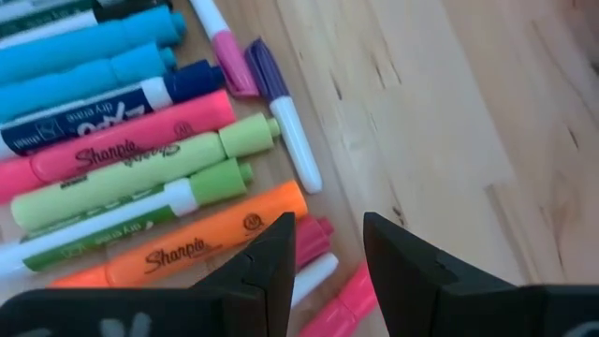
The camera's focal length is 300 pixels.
To drag a cursor across this photo from the pink marker @ [202, 115] to the green marker @ [44, 206], which way would you move the mouse, right or left? Answer: left
Between the green marker @ [44, 206] and the pink marker @ [202, 115], which has the larger pixel column number, counting from the image's left edge: the pink marker @ [202, 115] or the green marker @ [44, 206]? Answer: the pink marker
To slide the orange marker @ [151, 262] toward the centre of the photo, which side of it should you push on, right or left? Answer: left
